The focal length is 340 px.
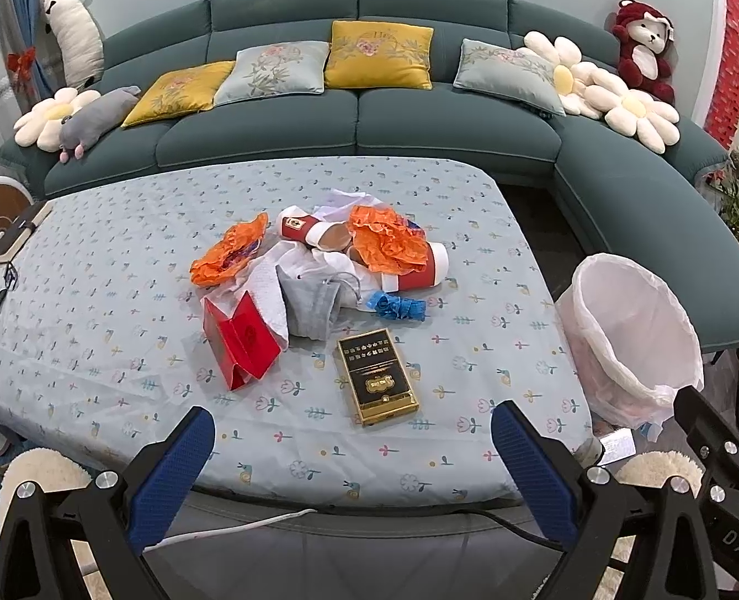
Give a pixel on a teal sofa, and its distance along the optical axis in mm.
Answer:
(294, 130), 952 mm

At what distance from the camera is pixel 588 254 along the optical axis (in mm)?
906

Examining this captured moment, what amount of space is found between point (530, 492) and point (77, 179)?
155.8cm

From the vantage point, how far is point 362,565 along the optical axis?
21.3 cm

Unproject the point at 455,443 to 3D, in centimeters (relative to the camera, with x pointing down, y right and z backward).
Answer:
(13.3, 8.1, -29.0)

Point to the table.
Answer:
(73, 335)

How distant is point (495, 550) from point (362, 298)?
0.943 ft

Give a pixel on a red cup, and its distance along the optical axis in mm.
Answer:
(421, 279), 399 mm

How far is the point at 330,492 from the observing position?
0.862ft

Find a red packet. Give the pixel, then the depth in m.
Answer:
[242,337], 0.354 m

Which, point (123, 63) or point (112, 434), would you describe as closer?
point (112, 434)

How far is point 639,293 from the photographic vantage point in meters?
0.43

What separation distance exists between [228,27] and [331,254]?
63.33 inches

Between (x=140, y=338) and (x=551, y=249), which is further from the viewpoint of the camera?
(x=551, y=249)

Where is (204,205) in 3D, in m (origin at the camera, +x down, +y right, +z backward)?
(-0.171, -0.292, -0.540)

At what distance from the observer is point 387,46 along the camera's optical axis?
41.28 inches

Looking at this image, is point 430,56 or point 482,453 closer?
point 482,453

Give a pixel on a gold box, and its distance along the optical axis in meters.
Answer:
(377,376), 0.322 meters

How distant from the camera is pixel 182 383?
320 millimetres

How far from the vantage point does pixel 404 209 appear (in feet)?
1.71

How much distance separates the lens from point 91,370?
1.041 ft

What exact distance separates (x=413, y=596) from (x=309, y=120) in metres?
1.13
